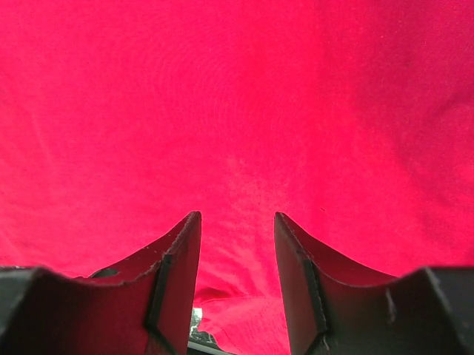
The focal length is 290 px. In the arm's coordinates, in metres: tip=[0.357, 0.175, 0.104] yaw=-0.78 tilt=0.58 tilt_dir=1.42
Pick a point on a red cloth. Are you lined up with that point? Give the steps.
Red cloth: pixel (321, 111)
Spot straight below the gripper: (278, 162)
Error right in the picture ≈ 0.029 m
Error up in the picture ≈ 0.041 m
Picture right, in the arm's axes = (cos(yaw), sin(yaw)) = (cos(-0.78), sin(-0.78)) = (0.711, -0.703)
Picture up, in the arm's axes = (-sin(yaw), cos(yaw)) = (0.703, 0.711)
Move = error right × picture right + error up × picture up = 0.029 × (0.711, -0.703) + 0.041 × (0.703, 0.711) = (0.049, 0.009) m
Target = tip + move = (0.357, 0.175) + (0.049, 0.009) = (0.406, 0.184) m
Distance to move = √(0.049² + 0.009²) = 0.050 m
Lined up (within 0.02 m)? 0.050 ≥ 0.02, so no
